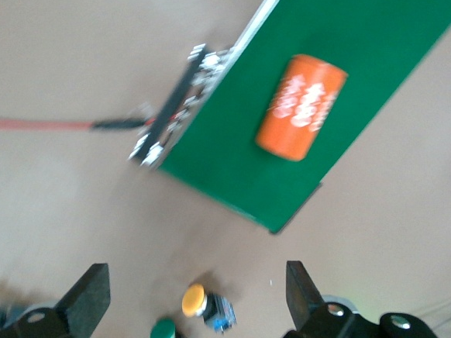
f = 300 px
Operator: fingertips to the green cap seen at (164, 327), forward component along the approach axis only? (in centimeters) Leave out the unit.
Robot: 24.8
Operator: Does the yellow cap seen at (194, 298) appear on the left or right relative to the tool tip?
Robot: left
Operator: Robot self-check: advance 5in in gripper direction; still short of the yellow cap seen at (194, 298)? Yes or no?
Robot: yes
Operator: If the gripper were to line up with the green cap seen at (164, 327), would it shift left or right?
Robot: left
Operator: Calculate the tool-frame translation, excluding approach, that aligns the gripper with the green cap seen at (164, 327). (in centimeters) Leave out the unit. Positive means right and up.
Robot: (-6.8, -20.8)
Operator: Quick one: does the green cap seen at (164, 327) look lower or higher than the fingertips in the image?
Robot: lower
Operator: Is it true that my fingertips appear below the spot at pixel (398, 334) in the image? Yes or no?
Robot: no
